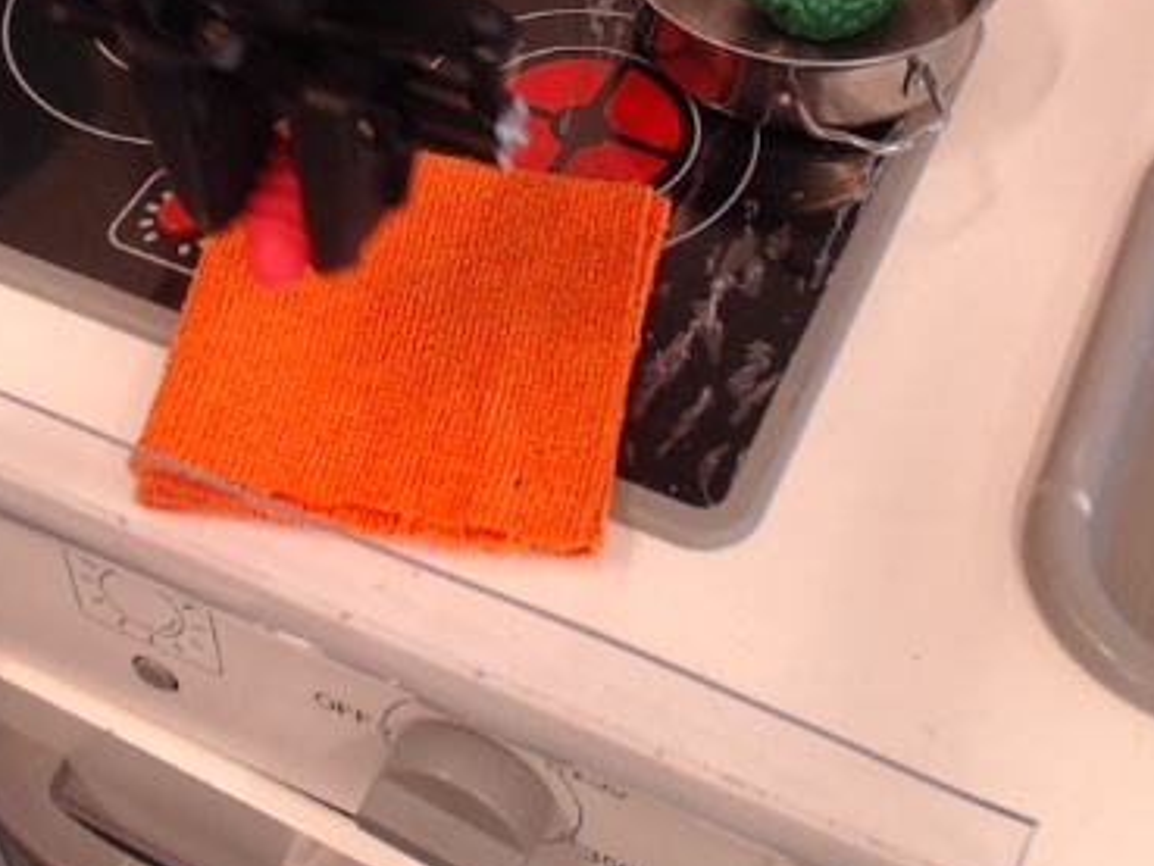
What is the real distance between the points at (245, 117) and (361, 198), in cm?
4.2
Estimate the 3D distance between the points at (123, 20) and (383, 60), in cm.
6.0
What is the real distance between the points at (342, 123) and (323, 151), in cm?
1.0
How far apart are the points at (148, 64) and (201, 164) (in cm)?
2.6
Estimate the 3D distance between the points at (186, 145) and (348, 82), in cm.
4.5
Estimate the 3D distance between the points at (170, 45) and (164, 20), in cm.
0.5
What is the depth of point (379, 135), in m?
0.355
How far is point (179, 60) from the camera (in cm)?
36.0
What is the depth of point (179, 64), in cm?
36.0
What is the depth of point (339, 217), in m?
0.369
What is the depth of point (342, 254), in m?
0.378
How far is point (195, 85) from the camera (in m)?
0.368
